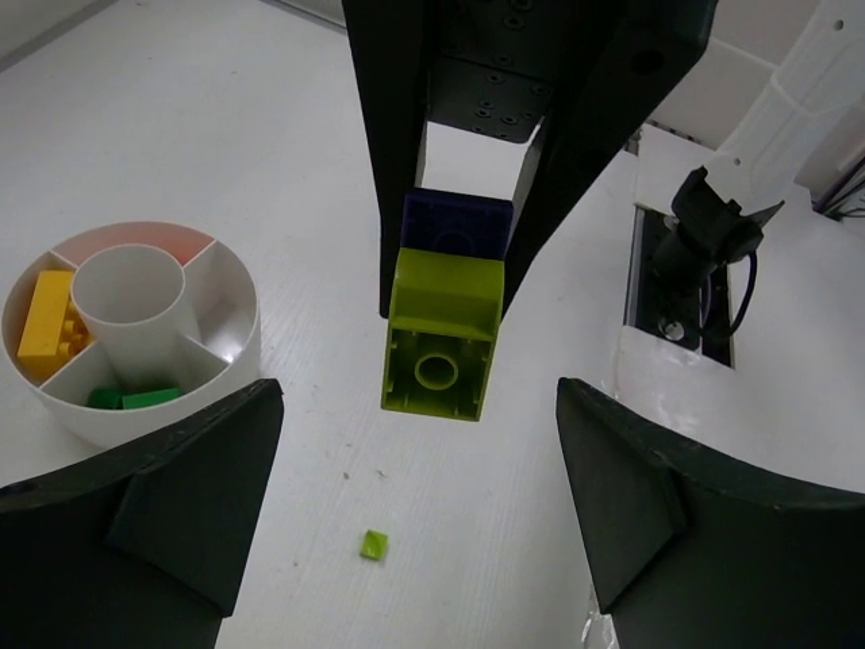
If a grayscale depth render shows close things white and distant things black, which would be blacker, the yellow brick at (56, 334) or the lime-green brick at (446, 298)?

the yellow brick

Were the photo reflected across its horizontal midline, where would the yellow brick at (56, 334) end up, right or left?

left

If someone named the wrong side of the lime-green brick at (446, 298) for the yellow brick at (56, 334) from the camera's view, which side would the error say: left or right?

right

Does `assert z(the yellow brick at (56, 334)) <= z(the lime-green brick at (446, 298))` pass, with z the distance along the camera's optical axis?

no

